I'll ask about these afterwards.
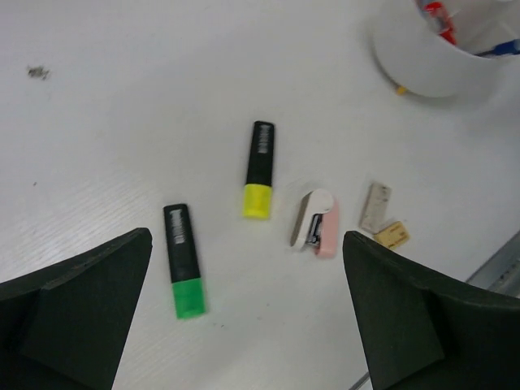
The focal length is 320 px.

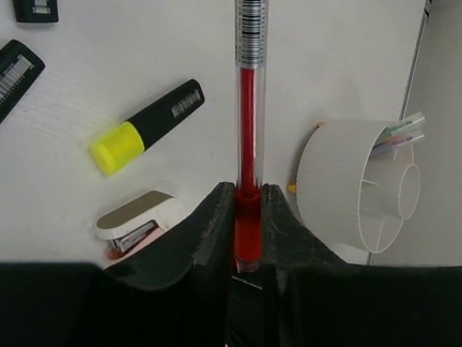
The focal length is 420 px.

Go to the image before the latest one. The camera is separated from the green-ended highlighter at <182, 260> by 29 cm.
